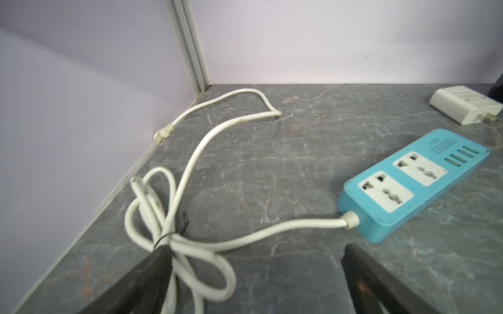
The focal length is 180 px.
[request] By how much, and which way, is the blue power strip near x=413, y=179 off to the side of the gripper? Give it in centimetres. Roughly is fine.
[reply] 16 cm right.
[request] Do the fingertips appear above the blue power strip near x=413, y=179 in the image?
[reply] No.
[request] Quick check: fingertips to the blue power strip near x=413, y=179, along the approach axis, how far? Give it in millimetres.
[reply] I'd say 81 mm.
